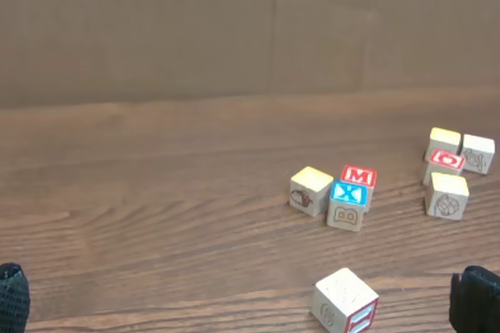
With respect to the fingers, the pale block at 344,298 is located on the right.
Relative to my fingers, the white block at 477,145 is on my right.
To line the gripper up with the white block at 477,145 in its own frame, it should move 0.260m to the right and 0.128m down.
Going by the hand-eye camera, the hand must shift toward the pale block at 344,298 down.
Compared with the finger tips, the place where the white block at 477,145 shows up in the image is higher.
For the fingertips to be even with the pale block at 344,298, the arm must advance 0.125m.
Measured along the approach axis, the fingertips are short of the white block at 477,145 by 0.327m.
